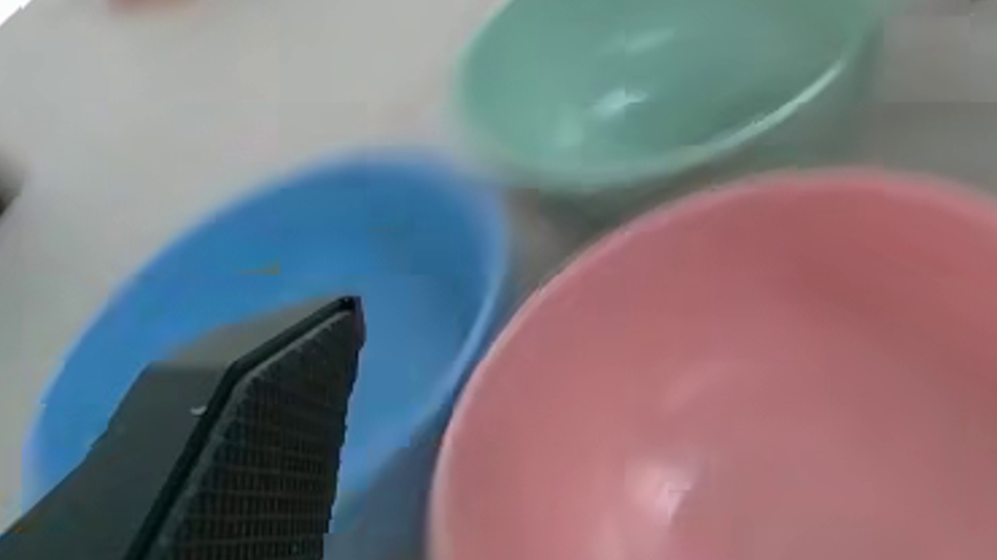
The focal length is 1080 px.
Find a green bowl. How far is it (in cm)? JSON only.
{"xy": [693, 49], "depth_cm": 36.9}
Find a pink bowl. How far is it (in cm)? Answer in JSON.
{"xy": [777, 529], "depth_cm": 24.1}
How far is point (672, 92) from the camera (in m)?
0.37
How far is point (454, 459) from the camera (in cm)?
22.1
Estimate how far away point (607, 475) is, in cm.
25.0
